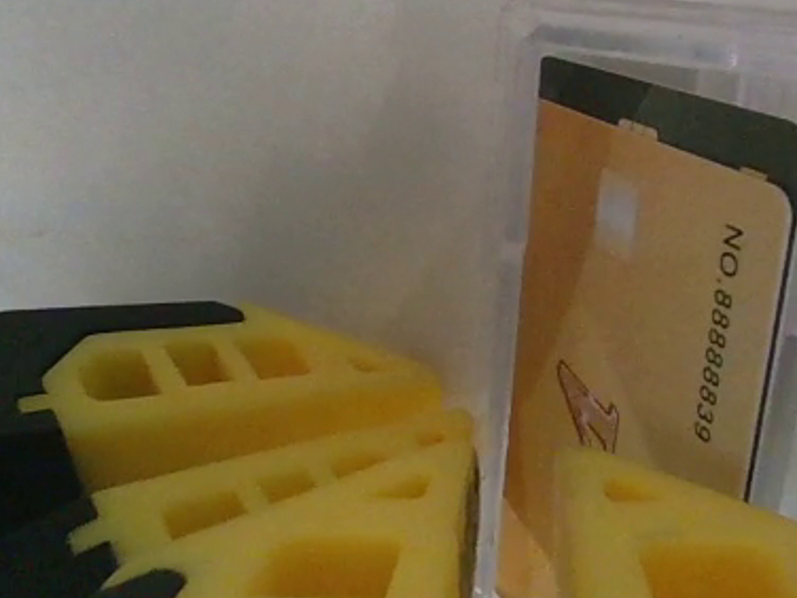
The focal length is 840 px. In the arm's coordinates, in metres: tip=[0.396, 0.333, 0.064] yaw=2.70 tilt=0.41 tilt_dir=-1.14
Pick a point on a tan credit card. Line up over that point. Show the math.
Tan credit card: at (666, 189)
Where the gripper would land: (572, 389)
Gap right in the image ~ 0.013 m
Gap up in the image ~ 0.031 m
Image right, in the arm's axes = (cos(yaw), sin(yaw)) = (cos(2.70), sin(2.70)) = (-0.904, 0.427)
Image up, in the arm's axes = (-sin(yaw), cos(yaw)) = (-0.427, -0.904)
Move = gap right * image right + gap up * image up = 0.013 * (-0.904, 0.427) + 0.031 * (-0.427, -0.904) = (-0.025, -0.022) m
Target = tip + move = (0.396, 0.333) + (-0.025, -0.022) = (0.371, 0.311) m
Distance to move = sqrt((-0.025)**2 + (-0.022)**2) = 0.033 m
Lined up to begin with (within 0.02 m)? 0.033 >= 0.02, so no
